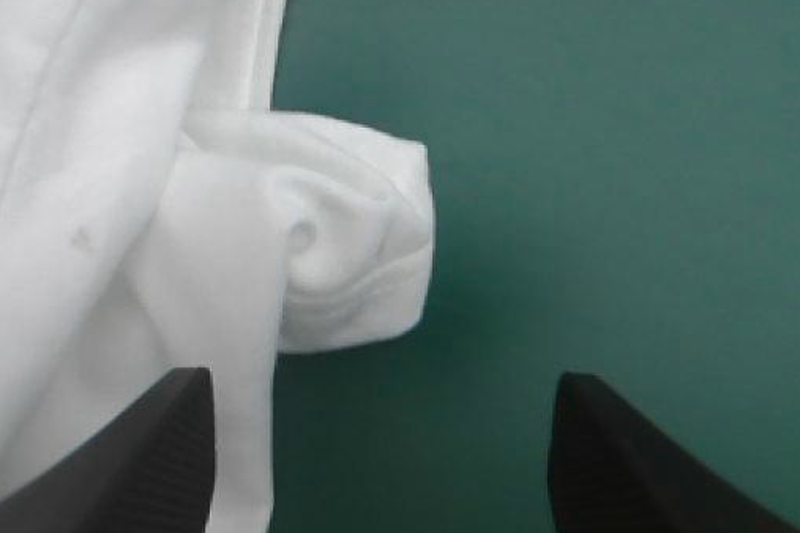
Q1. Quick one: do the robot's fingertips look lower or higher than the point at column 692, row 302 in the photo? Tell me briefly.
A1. In the photo, the robot's fingertips appear lower than the point at column 692, row 302.

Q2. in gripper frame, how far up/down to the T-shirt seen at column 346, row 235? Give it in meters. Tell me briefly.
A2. It's 0.020 meters up.

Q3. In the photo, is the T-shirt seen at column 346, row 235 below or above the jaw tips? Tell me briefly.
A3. In the photo, the T-shirt seen at column 346, row 235 is above the jaw tips.

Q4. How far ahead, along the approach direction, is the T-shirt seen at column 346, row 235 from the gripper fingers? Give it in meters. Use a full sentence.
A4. In the pointing direction, the distance still to close between the jaws and the T-shirt seen at column 346, row 235 is 0.031 meters.

